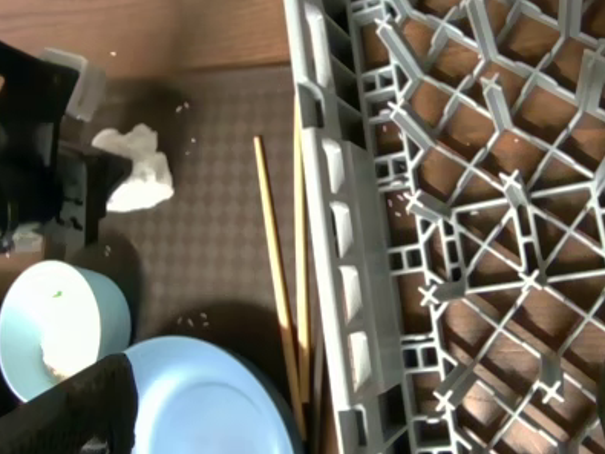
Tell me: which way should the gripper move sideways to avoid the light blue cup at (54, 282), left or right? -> right
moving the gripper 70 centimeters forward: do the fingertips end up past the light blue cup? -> yep
